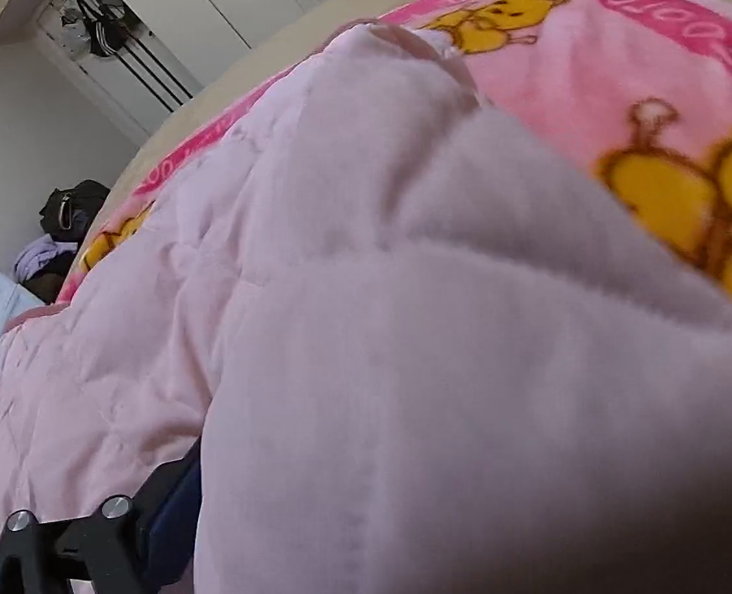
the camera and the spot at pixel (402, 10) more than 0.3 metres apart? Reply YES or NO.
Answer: YES.
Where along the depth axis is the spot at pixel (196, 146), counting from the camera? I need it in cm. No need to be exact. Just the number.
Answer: 61
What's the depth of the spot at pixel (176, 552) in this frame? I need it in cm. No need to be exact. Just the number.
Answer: 7
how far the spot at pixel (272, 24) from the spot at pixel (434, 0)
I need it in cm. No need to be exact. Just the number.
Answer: 207
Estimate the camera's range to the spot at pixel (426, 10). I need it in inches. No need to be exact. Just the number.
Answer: 18
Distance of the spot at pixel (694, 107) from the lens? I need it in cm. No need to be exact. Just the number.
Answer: 14
